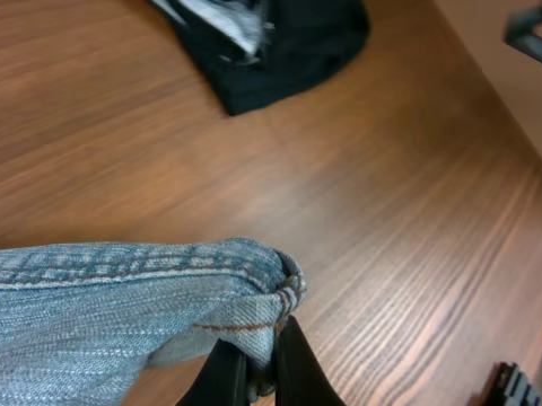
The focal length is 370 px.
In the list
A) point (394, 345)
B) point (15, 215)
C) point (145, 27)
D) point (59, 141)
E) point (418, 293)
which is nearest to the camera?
point (15, 215)

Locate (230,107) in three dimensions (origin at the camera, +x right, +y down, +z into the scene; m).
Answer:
(-0.042, -0.100, 0.386)

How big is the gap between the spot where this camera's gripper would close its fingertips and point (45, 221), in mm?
261

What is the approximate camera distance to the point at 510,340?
0.494m

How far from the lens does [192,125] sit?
36.9 centimetres

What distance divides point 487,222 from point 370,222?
22.6cm

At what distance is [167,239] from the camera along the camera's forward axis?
1.069ft

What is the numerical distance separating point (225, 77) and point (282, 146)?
0.096 meters

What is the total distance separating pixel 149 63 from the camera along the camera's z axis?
367 mm

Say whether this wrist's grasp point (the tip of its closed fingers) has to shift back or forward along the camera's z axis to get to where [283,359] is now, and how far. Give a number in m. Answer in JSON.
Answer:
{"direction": "back", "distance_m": 0.026}

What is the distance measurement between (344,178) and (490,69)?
1.404 ft

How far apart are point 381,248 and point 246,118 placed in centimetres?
21.7

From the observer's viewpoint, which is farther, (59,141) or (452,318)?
(452,318)

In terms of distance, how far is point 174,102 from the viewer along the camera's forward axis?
1.205ft

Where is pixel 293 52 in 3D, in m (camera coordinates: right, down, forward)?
(0.026, -0.177, 0.430)

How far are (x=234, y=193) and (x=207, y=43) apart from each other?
160 mm

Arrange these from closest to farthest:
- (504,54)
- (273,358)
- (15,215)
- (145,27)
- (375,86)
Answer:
1. (273,358)
2. (15,215)
3. (145,27)
4. (375,86)
5. (504,54)

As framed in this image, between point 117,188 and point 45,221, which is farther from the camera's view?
point 117,188

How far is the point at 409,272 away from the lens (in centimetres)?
44.5

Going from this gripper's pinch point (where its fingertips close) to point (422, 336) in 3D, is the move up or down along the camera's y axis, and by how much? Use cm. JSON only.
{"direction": "down", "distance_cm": 12.2}

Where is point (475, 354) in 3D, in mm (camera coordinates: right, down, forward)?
(256, 190, 457)

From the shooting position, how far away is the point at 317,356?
359 millimetres

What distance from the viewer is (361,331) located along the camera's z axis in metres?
0.391

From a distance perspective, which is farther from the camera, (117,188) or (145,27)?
(145,27)

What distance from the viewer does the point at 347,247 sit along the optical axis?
0.413 metres

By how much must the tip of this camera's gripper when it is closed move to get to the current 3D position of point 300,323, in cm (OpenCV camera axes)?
(3.2, 8.4, 26.5)

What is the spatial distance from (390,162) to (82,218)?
369 millimetres
